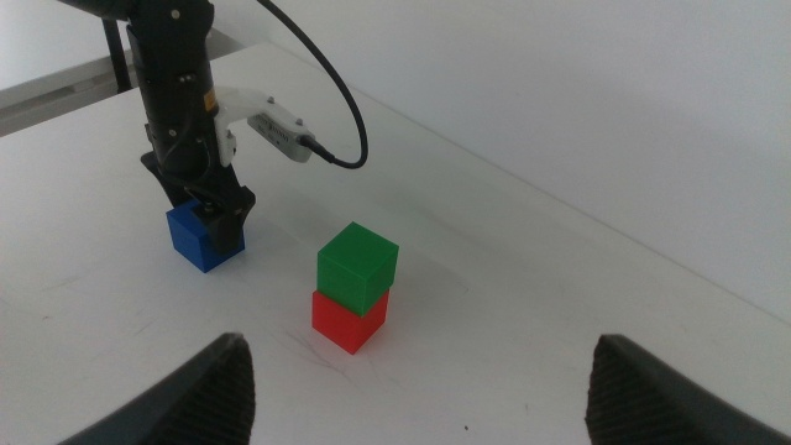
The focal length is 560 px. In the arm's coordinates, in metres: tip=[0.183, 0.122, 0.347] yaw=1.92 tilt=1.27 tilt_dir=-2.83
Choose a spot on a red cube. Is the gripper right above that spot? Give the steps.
Red cube: pixel (349, 318)
Going straight down, the gripper lands: below the picture
Offset right in the picture ~ -0.016 m
Offset up in the picture ~ 0.255 m
Picture right, in the arm's axes = (cos(yaw), sin(yaw)) = (cos(1.92), sin(1.92)) = (-0.342, 0.940)
Picture up, in the arm's axes = (-sin(yaw), cos(yaw)) = (-0.940, -0.342)
Move = offset right * picture right + offset up * picture up = -0.016 * (-0.342, 0.940) + 0.255 * (-0.940, -0.342) = (-0.234, -0.102) m
New position = tip + move = (0.183, 0.122) + (-0.234, -0.102) = (-0.051, 0.020) m
Length of the move = sqrt((-0.234)**2 + (-0.102)**2) = 0.255 m
Lined up (within 0.02 m)? 0.255 >= 0.02, so no
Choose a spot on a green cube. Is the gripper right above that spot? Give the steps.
Green cube: pixel (359, 262)
Going straight down, the gripper lands: below the picture
Offset right in the picture ~ -0.012 m
Offset up in the picture ~ 0.261 m
Picture right, in the arm's axes = (cos(yaw), sin(yaw)) = (cos(1.92), sin(1.92)) = (-0.342, 0.940)
Picture up, in the arm's axes = (-sin(yaw), cos(yaw)) = (-0.940, -0.342)
Move = offset right * picture right + offset up * picture up = -0.012 * (-0.342, 0.940) + 0.261 * (-0.940, -0.342) = (-0.241, -0.101) m
New position = tip + move = (0.183, 0.122) + (-0.241, -0.101) = (-0.058, 0.021) m
Length of the move = sqrt((-0.241)**2 + (-0.101)**2) = 0.261 m
Lined up (within 0.02 m)? 0.261 >= 0.02, so no
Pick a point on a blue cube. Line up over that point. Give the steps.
Blue cube: pixel (203, 235)
Going straight down, the gripper lands: below the picture
Offset right in the picture ~ -0.159 m
Offset up in the picture ~ 0.333 m
Picture right, in the arm's axes = (cos(yaw), sin(yaw)) = (cos(1.92), sin(1.92)) = (-0.342, 0.940)
Picture up, in the arm's axes = (-sin(yaw), cos(yaw)) = (-0.940, -0.342)
Move = offset right * picture right + offset up * picture up = -0.159 * (-0.342, 0.940) + 0.333 * (-0.940, -0.342) = (-0.259, -0.263) m
New position = tip + move = (0.183, 0.122) + (-0.259, -0.263) = (-0.076, -0.141) m
Length of the move = sqrt((-0.259)**2 + (-0.263)**2) = 0.369 m
Lined up already (within 0.02 m)? 0.369 >= 0.02, so no
